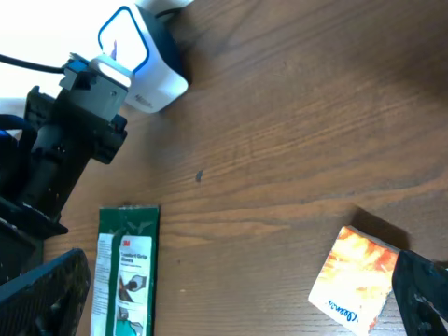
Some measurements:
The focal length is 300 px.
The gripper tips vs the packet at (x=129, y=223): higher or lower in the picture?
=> In the picture, the gripper tips appear lower than the packet at (x=129, y=223).
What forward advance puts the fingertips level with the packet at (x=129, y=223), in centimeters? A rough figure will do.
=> In the gripper's forward direction, the gap from the tips to the packet at (x=129, y=223) measures 30cm.
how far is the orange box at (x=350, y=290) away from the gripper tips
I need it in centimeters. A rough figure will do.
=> The separation between the fingertips and the orange box at (x=350, y=290) measures 18cm.
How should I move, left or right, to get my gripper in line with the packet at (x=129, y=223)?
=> In this image, the packet at (x=129, y=223) sits on the gripper's left.
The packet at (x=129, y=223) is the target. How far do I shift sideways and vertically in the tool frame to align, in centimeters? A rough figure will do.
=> The sideways and vertical offset from the gripper's axis to the packet at (x=129, y=223) is 16cm left and 19cm down.
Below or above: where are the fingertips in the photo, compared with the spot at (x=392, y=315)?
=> In the photo, the fingertips are above the spot at (x=392, y=315).
